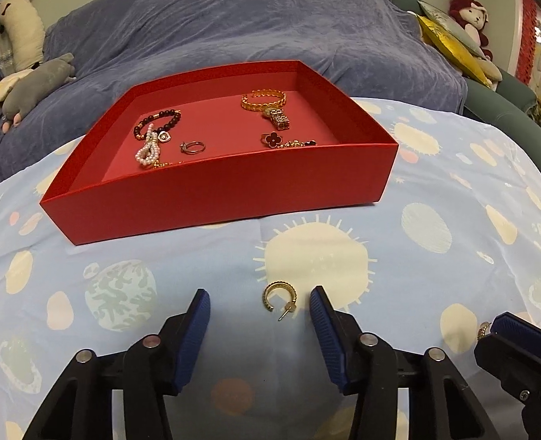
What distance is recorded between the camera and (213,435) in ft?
0.241

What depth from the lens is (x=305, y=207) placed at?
0.155 metres

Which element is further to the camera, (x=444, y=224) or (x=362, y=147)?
(x=444, y=224)

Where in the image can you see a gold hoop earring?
(278, 299)

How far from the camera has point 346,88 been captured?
2.186 ft

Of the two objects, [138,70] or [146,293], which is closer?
[146,293]

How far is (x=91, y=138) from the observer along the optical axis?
0.570 feet

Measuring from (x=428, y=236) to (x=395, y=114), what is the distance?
8.84 inches

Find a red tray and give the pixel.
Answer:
[221,195]

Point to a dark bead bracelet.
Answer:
[157, 123]

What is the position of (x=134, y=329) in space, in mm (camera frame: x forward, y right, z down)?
(106, -74, 59)

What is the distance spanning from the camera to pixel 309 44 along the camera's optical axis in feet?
2.190

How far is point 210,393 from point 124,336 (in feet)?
0.186

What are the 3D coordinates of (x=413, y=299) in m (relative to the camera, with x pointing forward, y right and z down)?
(0.118, 0.085, 0.045)

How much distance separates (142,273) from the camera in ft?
0.416

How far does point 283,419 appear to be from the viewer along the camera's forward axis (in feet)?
0.262

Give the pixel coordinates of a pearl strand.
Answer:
[149,151]

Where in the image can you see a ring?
(193,147)

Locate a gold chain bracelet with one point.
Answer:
(264, 100)

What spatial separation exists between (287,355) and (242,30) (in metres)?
1.083

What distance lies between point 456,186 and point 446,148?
0.299 ft

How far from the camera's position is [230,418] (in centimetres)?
8.0
